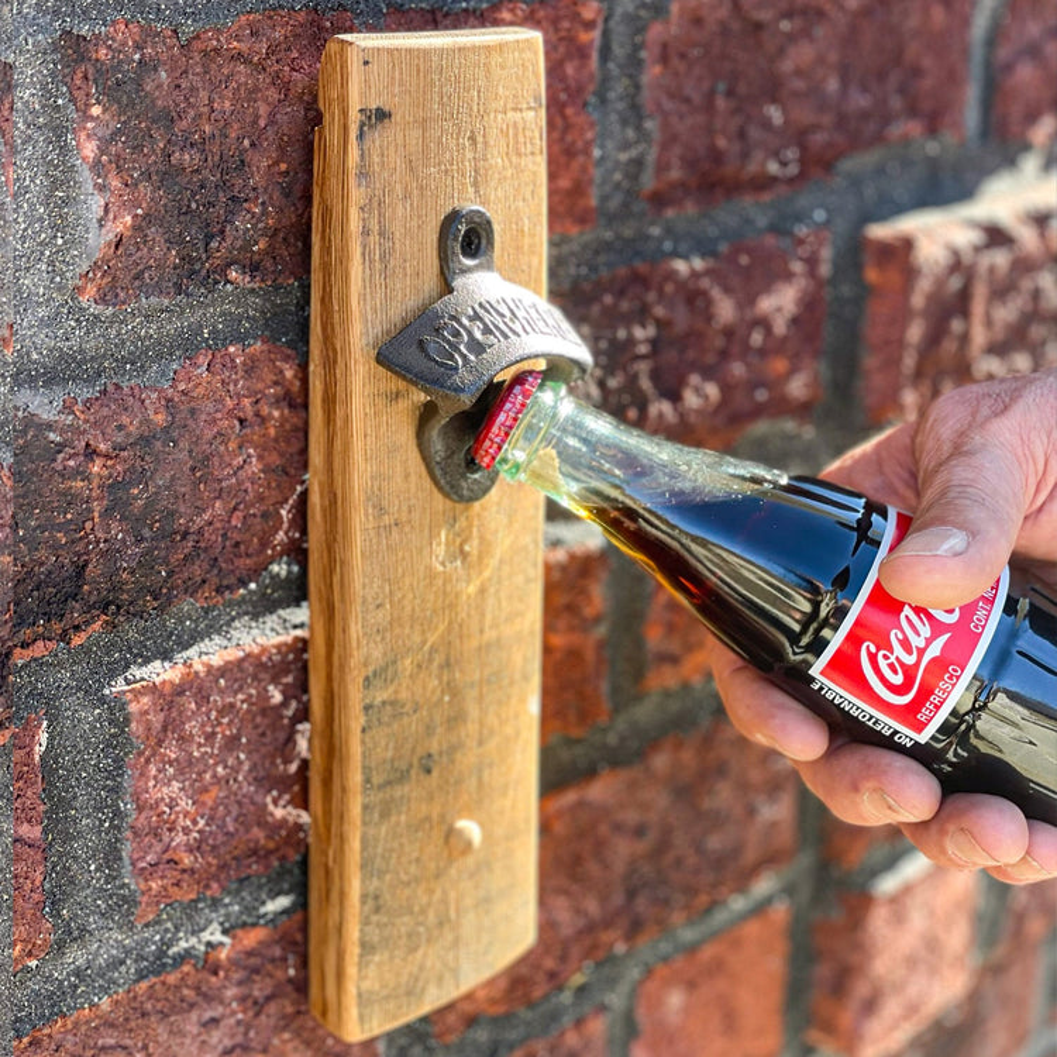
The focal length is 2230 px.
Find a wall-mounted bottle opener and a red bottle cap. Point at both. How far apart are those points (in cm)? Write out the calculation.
Wall-mounted bottle opener: pixel (408, 536), depth ≈ 63.1 cm
Red bottle cap: pixel (505, 417), depth ≈ 61.8 cm
Gap across the image ≈ 4.3 cm
Depth gap = 63.1 - 61.8 = 1.3 cm
Straight-line distance = √(gap across the image² + depth gap²) = √(4.3² + 1.3²) = 4.5 cm
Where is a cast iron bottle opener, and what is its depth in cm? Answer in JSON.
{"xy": [475, 350], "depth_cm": 60.7}
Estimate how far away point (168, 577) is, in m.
0.62
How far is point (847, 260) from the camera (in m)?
0.83
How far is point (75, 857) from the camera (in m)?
0.61
